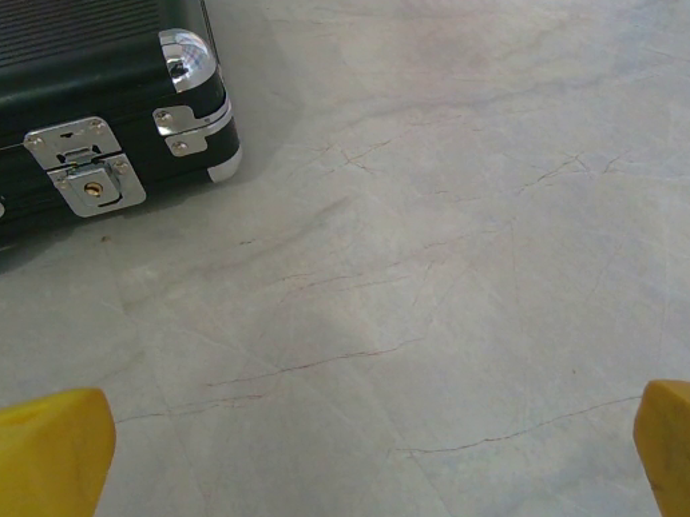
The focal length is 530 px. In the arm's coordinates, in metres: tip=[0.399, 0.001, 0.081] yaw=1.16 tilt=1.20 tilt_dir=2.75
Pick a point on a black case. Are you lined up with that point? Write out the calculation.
Black case: at (63, 22)
Where the gripper would land if lowered straight down: (384, 513)
Error right in the image ~ -0.112 m
Error up in the image ~ 0.143 m
Image right, in the arm's axes = (cos(yaw), sin(yaw)) = (cos(1.16), sin(1.16)) = (0.399, 0.917)
Image up, in the arm's axes = (-sin(yaw), cos(yaw)) = (-0.917, 0.399)
Move = error right * image right + error up * image up = -0.112 * (0.399, 0.917) + 0.143 * (-0.917, 0.399) = (-0.176, -0.046) m
New position = tip + move = (0.399, 0.001) + (-0.176, -0.046) = (0.223, -0.045) m
Distance to move = sqrt((-0.176)**2 + (-0.046)**2) = 0.182 m
Lined up (within 0.02 m)? 0.182 >= 0.02, so no
